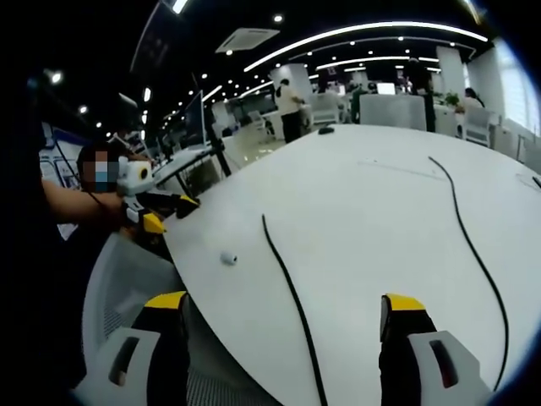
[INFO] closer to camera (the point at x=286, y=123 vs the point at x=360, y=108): the point at x=360, y=108
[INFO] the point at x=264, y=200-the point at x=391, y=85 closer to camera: the point at x=264, y=200
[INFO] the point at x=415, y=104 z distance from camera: 69 cm
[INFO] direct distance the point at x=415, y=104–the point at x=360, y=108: 39 cm
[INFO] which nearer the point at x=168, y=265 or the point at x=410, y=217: the point at x=410, y=217
